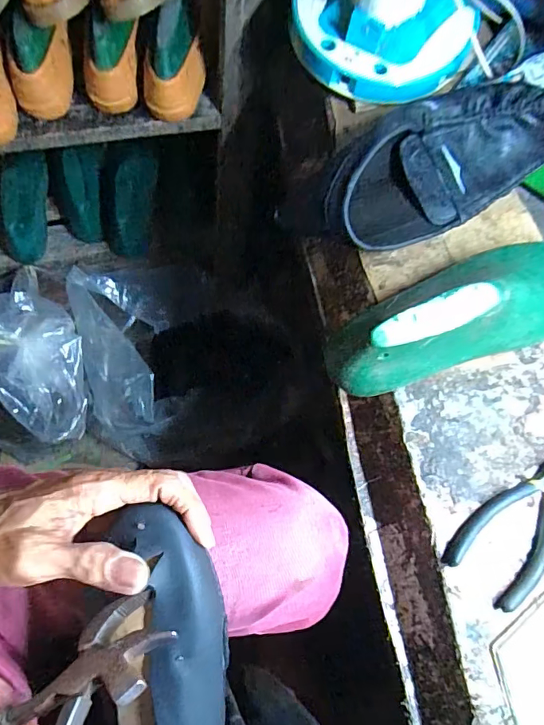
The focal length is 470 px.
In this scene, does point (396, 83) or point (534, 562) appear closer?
point (534, 562)

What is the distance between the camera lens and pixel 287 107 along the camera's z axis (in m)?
0.713

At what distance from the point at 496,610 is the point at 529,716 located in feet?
0.241

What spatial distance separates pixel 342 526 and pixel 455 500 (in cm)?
9.3

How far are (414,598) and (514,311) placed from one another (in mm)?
243

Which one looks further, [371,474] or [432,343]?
[371,474]

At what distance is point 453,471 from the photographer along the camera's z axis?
1.307ft

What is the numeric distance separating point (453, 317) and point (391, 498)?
0.170 metres

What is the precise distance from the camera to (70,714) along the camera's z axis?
0.713ft

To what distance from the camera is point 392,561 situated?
1.336 feet

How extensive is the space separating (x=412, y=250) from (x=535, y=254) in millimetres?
99

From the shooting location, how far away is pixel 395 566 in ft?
1.329

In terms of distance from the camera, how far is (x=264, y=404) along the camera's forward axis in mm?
926

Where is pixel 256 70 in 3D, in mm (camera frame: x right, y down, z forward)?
(-26, -348, 656)

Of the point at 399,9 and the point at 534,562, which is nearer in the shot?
the point at 534,562

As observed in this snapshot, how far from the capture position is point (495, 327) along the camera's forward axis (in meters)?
0.379

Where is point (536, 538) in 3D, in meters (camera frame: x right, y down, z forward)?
(0.209, 0.145, 0.380)

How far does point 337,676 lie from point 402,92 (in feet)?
2.712

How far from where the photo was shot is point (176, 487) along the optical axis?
28.4 centimetres

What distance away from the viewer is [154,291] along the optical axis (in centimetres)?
85.9

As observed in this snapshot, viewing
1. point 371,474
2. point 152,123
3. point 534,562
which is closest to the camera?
point 534,562

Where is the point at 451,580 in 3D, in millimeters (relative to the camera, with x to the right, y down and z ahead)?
(139, 174, 360)

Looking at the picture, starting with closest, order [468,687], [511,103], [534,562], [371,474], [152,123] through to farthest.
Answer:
[468,687] → [534,562] → [371,474] → [511,103] → [152,123]
